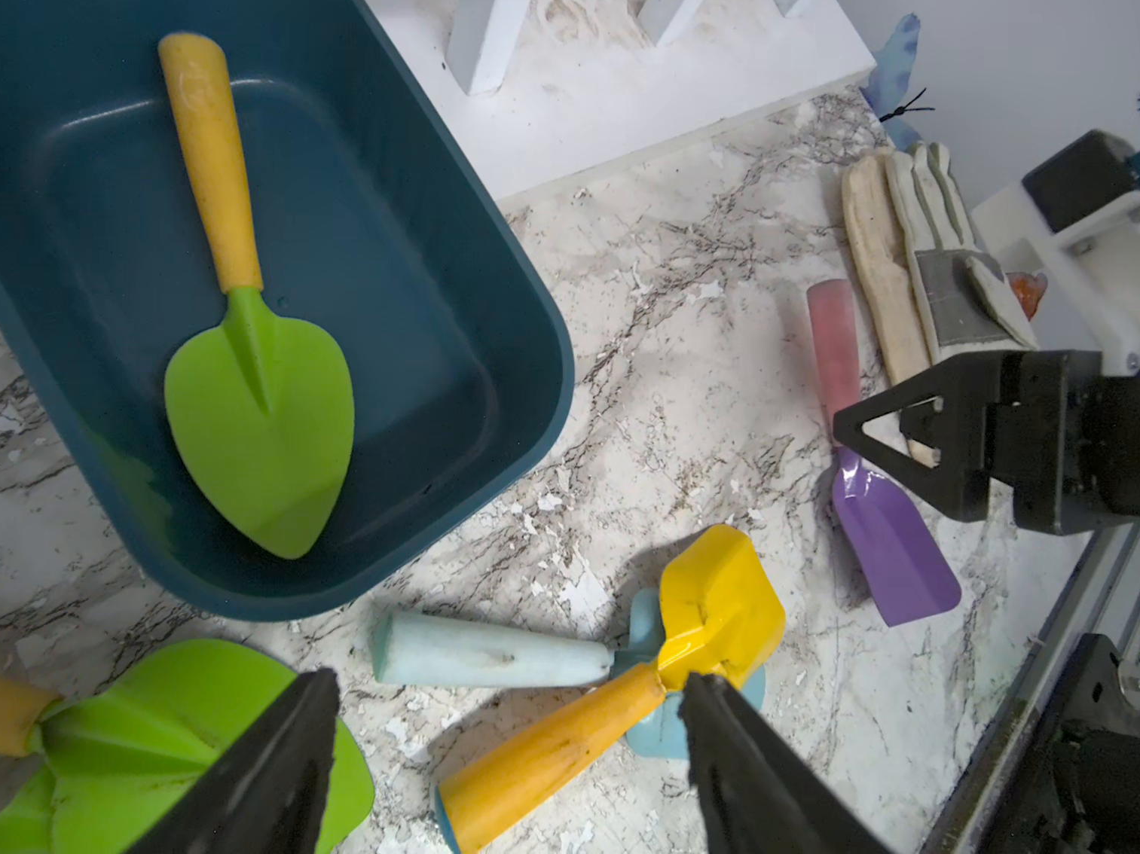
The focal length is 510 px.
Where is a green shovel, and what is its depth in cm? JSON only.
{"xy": [261, 419], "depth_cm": 21.6}
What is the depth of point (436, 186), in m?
0.23
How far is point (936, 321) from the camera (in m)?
0.40
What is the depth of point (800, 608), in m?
0.30
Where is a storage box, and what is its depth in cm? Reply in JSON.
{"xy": [468, 279], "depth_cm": 24.0}
